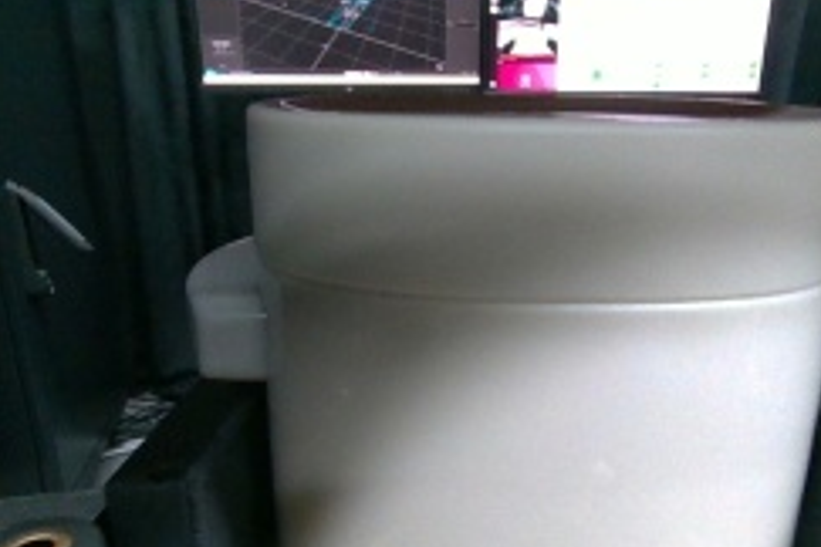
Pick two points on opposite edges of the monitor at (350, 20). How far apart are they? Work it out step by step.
Real span ≈ 58.8 cm
Opposite edges: (201, 20), (478, 20)
Span in pixels = 478 - 201 = 277 px
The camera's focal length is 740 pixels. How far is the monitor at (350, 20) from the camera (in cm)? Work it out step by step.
Depth = focal length × real span / span in pixels = 740 × 58.8 / 277 = 157.1 cm
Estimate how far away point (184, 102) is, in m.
1.639
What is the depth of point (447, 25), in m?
1.606
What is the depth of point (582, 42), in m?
1.638
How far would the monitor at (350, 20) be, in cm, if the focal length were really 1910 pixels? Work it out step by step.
Depth = focal length × real span / span in pixels = 1910 × 58.8 / 277 = 405.4 cm
